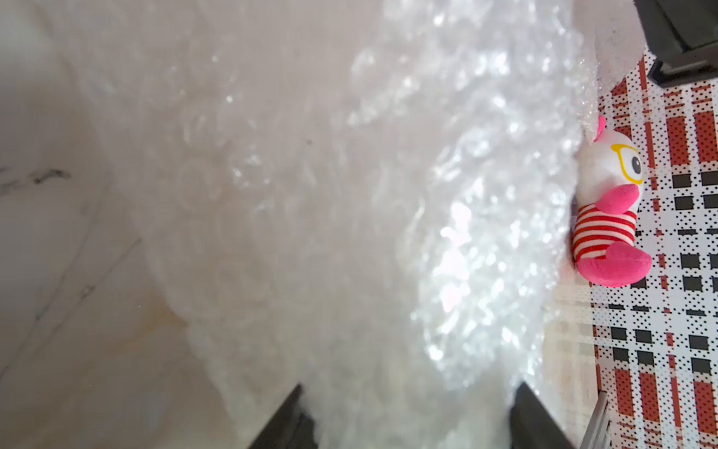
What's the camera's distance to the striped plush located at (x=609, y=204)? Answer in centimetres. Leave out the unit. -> 39.8
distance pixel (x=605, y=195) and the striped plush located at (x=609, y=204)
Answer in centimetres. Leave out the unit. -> 1.2
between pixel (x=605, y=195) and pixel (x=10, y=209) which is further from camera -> pixel (x=605, y=195)
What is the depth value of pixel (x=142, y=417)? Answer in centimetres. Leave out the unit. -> 10.0
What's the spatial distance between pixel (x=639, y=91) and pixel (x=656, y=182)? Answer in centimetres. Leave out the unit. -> 13.5
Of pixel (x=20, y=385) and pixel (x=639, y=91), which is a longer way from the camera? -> pixel (x=639, y=91)
